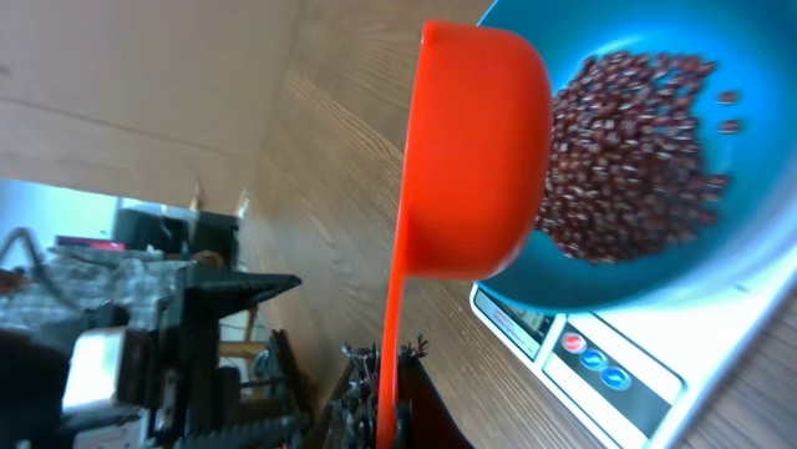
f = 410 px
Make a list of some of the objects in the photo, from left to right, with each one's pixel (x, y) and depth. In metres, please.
- white digital kitchen scale: [635, 376]; 0.209 m
- brown bean: [727, 97]; 0.173 m
- brown bean: [730, 126]; 0.171 m
- blue bowl: [746, 109]; 0.168 m

